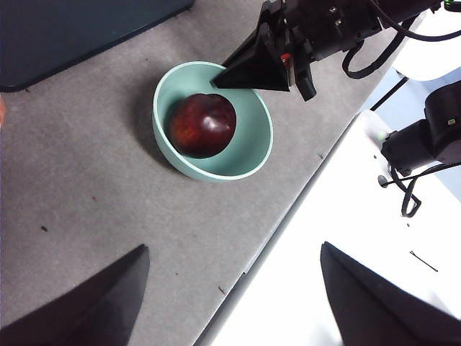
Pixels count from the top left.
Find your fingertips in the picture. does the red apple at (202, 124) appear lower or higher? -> higher
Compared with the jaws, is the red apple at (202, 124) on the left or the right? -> left
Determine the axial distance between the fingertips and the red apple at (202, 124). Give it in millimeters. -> 182mm
